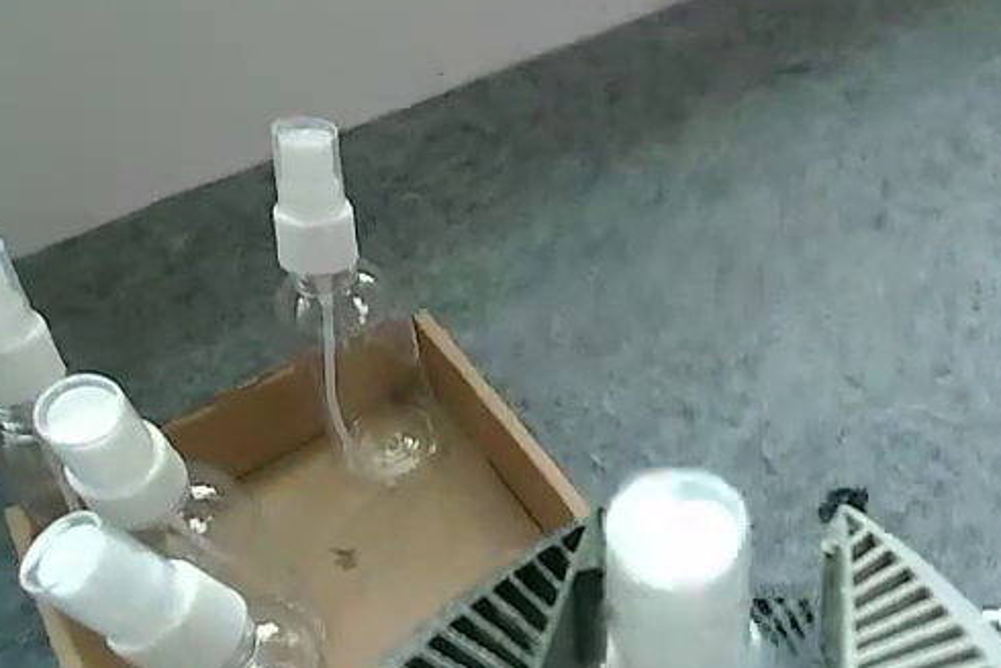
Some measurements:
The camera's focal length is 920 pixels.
If detections are sorted by top-left-origin y in ascending order, which comes first, the bottle at <356, 340> or the translucent cap at <160, 611>?
Answer: The bottle
Suppose a cable pulls the translucent cap at <160, 611> and the bottle at <356, 340> toward the lens at the same speed. Does the translucent cap at <160, 611> arrive first?
Answer: Yes
